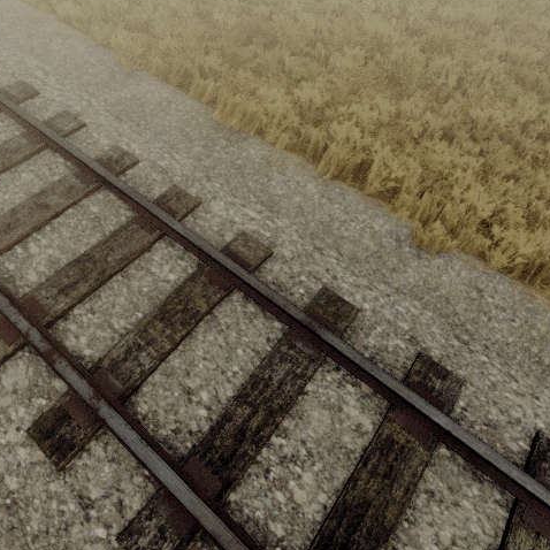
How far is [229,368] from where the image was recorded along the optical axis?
336 centimetres

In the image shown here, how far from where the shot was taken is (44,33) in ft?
21.0

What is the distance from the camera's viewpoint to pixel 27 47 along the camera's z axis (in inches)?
242

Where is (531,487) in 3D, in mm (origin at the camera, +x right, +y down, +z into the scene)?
(1849, 1509, 2701)

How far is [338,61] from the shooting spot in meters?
6.36

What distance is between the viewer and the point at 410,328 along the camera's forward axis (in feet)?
11.6

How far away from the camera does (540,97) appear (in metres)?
6.00

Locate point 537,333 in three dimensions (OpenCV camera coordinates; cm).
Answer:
(268, 58, 367)

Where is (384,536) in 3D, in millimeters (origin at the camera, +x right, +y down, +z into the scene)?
(783, 1815, 2730)

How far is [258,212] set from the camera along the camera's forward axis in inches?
169

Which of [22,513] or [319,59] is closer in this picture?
[22,513]

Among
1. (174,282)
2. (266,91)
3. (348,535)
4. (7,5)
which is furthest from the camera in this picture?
(7,5)

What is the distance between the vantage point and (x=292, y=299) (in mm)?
3692

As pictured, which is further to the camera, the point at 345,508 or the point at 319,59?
the point at 319,59

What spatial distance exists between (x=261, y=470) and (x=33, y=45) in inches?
294

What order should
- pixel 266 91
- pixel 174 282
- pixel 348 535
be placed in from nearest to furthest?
pixel 348 535 → pixel 174 282 → pixel 266 91

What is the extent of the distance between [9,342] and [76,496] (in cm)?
143

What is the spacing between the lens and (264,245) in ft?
12.9

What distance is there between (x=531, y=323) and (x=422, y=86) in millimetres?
4759

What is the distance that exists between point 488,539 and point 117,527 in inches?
104

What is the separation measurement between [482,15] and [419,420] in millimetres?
8680

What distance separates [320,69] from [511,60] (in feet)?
13.9

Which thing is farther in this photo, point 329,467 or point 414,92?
point 414,92
